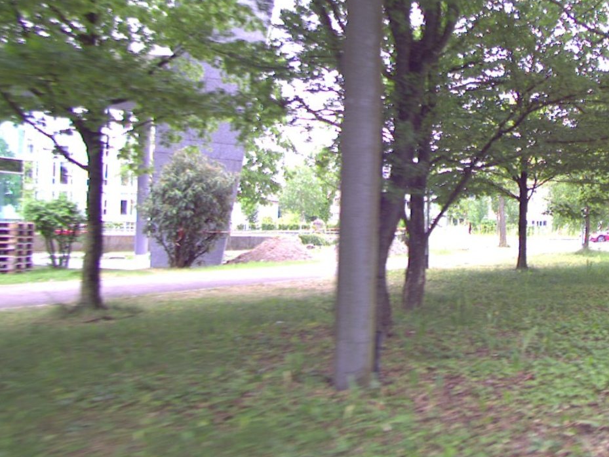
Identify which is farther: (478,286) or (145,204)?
(145,204)

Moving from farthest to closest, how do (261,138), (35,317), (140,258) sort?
1. (140,258)
2. (261,138)
3. (35,317)

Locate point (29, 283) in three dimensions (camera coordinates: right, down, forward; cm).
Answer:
(-555, 108, 1439)

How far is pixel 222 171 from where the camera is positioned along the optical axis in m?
22.8

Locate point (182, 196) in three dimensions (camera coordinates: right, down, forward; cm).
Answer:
(-329, -86, 1864)

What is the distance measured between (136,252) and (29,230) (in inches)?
484

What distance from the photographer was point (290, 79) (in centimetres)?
719

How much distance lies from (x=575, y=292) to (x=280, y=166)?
23.2 meters

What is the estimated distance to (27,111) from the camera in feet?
28.9

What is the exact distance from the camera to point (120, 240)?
36.6 meters

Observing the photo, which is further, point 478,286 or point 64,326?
point 478,286

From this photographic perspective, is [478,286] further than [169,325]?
Yes

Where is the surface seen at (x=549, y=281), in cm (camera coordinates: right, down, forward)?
(519, 109, 1324)

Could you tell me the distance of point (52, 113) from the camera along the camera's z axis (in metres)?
8.11

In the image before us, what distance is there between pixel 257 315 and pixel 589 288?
6.65 metres

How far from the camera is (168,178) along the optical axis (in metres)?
18.7

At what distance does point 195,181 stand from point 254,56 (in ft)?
41.3

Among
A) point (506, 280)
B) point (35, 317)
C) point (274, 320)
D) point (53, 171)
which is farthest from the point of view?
point (53, 171)

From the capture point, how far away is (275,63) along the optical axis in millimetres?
6897

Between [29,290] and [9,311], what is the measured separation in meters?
3.05

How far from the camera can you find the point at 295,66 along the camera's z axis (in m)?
6.81

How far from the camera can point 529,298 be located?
1030 cm

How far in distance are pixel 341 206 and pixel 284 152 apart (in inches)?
1145
